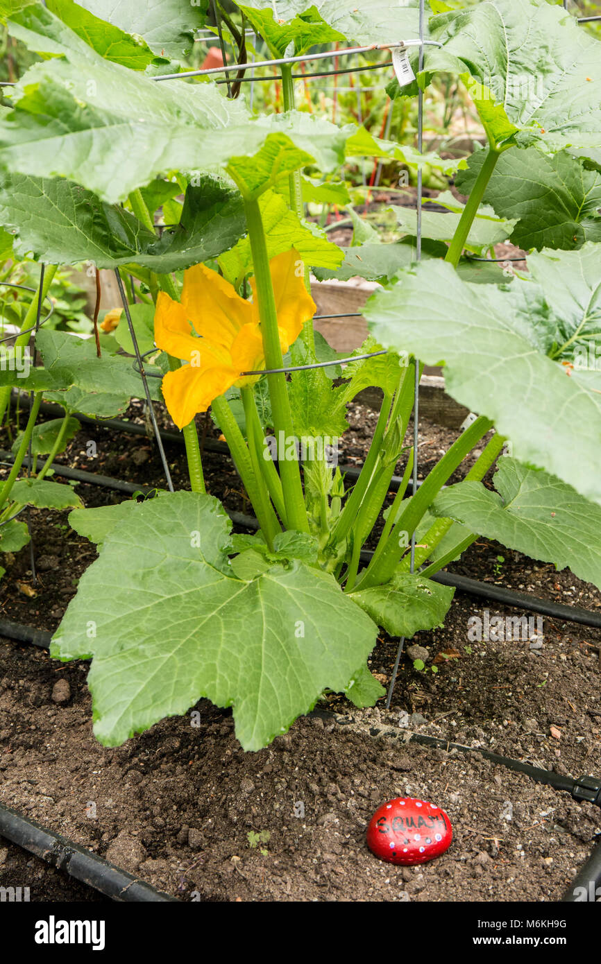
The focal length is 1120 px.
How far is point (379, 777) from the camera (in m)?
1.201
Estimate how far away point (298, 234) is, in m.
1.133
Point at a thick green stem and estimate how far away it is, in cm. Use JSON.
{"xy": [276, 361], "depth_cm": 110.6}
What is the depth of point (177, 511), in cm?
117.5
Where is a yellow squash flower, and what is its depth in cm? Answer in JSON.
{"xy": [224, 333], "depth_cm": 113.5}
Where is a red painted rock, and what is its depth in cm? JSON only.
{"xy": [409, 831], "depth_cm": 110.3}
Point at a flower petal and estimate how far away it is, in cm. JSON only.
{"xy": [289, 296], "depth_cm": 113.0}
